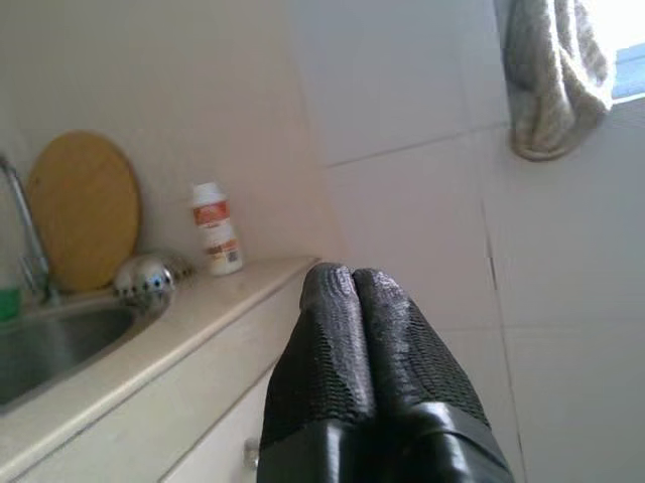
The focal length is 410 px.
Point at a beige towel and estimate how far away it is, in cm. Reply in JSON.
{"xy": [560, 70], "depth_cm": 38.8}
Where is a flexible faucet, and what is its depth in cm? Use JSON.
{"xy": [34, 264], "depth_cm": 70.8}
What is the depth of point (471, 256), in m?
0.491
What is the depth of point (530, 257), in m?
0.463
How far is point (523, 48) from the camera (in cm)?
41.6
